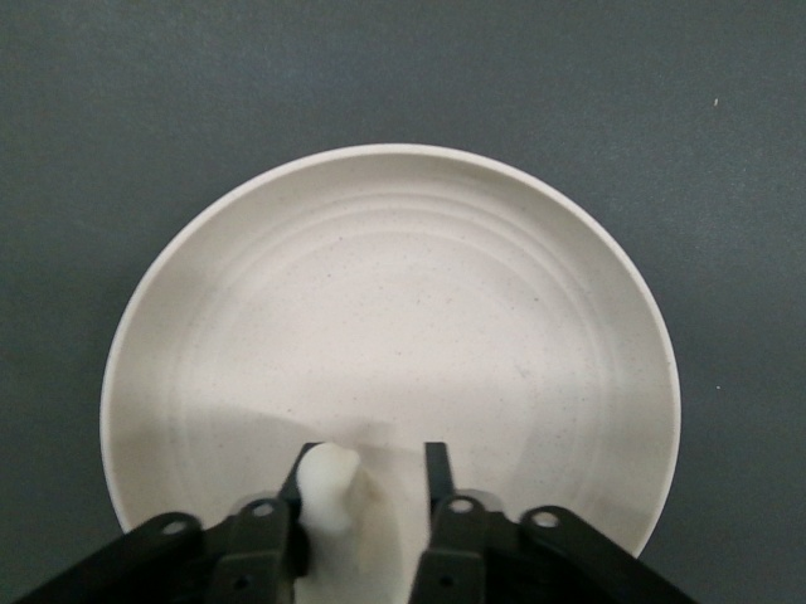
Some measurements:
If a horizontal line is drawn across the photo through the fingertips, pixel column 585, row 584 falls below it.
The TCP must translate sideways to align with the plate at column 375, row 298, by 1mm to the left.
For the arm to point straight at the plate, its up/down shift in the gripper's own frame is 64mm up.
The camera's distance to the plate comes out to 180mm.
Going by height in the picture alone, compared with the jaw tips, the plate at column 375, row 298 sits higher.
